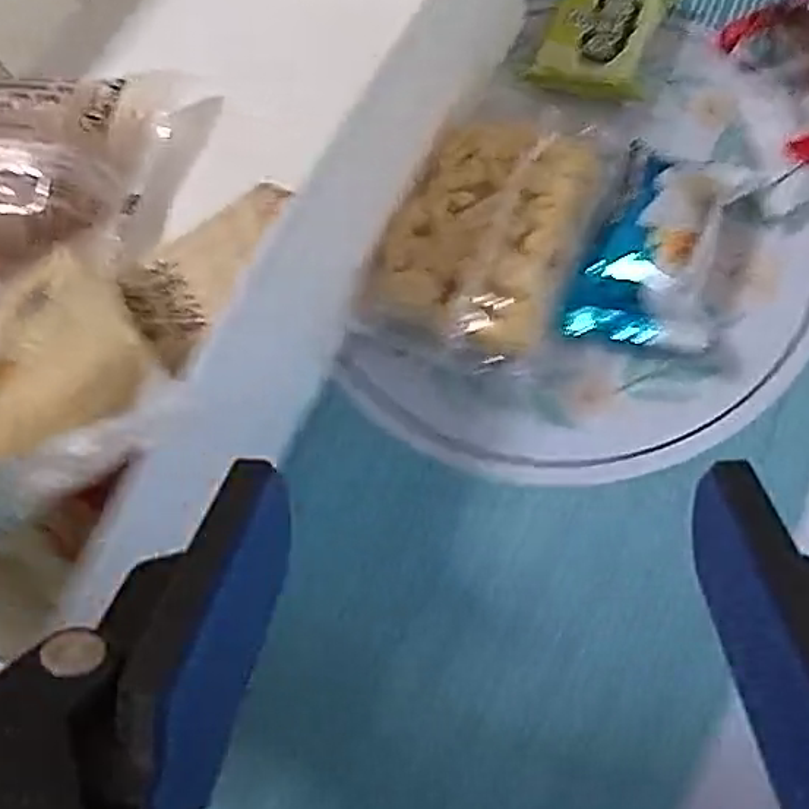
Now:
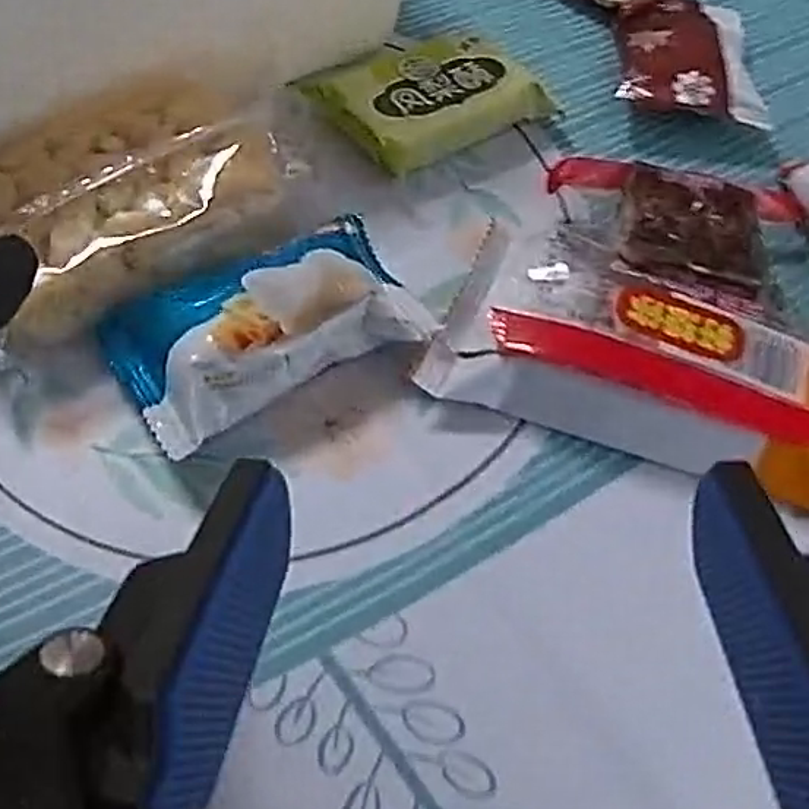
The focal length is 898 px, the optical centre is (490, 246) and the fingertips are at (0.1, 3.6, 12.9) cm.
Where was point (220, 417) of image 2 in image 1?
[703, 307]
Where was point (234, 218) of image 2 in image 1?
[595, 190]
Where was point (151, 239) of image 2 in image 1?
[560, 237]
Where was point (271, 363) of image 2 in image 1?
[702, 255]
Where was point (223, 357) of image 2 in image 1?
[681, 270]
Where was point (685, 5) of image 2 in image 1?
out of view
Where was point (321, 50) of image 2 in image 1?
[503, 44]
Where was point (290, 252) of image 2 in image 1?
[646, 186]
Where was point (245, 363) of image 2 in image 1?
[693, 264]
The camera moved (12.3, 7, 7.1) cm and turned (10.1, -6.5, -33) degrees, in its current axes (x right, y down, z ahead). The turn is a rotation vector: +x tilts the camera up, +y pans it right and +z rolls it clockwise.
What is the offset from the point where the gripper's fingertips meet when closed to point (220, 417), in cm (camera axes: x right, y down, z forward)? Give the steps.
Same point in image 1: (703, 307)
Lens distortion: small
With the camera's turn undone = (703, 307) rotated by (-10.1, 6.5, 33) degrees = (699, 611)
Parallax in x = 699 - 220 = 479 px
Pixels from centre = 699 - 490 = 209 px
Depth = (focal length * move right - pixels from centre * move ahead) / parallax = (898 * 12.3 - 209 * 7.1) / 479 = (11045.4 - 1483.9) / 479 = 9561.5 / 479 = 20.0 cm
Right of the camera ≈ -6.3 cm
Down from the camera ≈ 4.0 cm
From the fingertips = (right, down, depth) - fingertips = (-6.3, 4.0, 20.0) - (0.1, 3.6, 12.9) = (-6.4, 0.4, 7.1) cm
Between the fingers? no
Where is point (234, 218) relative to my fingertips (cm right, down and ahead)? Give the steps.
Same point in image 1: (595, 190)
Lens distortion: small
With the camera's turn undone = (595, 190) rotated by (-10.1, 6.5, 33) degrees = (665, 439)
Parallax in x = 665 - 234 = 431 px
Pixels from centre = 665 - 490 = 175 px
Depth = (focal length * move right - pixels from centre * move ahead) / parallax = (898 * 12.3 - 175 * 7.1) / 431 = (11045.4 - 1242.5) / 431 = 9802.9 / 431 = 22.7 cm
Right of the camera ≈ -6.6 cm
Down from the camera ≈ -0.7 cm
From the fingertips = (right, down, depth) - fingertips = (-6.6, -0.7, 22.7) - (0.1, 3.6, 12.9) = (-6.7, -4.3, 9.8) cm
Between the fingers? no
